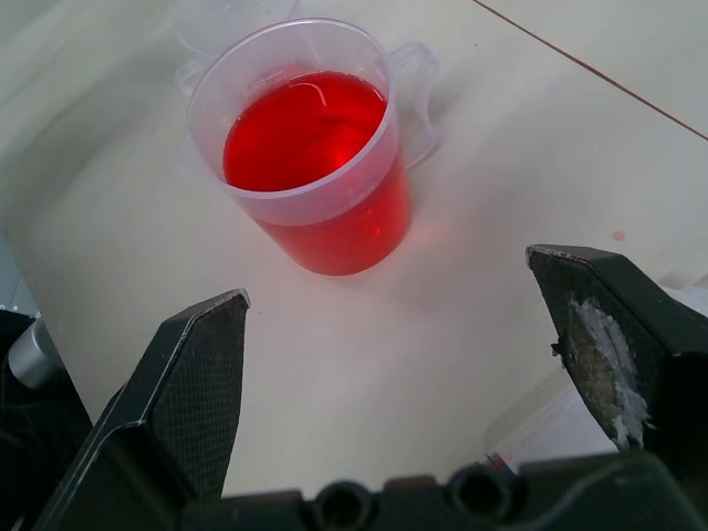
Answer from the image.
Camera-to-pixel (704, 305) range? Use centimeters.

20

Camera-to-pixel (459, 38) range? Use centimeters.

29

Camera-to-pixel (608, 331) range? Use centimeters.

7

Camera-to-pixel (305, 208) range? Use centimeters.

17

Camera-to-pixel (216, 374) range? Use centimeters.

8

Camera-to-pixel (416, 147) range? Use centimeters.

26

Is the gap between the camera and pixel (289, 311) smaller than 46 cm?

Yep.

